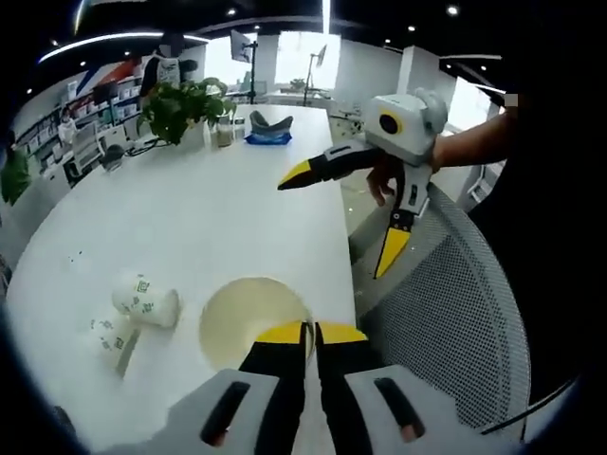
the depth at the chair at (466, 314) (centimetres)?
15.7 centimetres

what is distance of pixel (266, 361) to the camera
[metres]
0.067 metres

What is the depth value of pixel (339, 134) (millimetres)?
3749 millimetres

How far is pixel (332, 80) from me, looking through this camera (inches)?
167.9 inches

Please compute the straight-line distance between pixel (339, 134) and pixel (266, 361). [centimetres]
421.4 centimetres

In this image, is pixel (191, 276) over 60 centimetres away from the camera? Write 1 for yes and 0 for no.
0

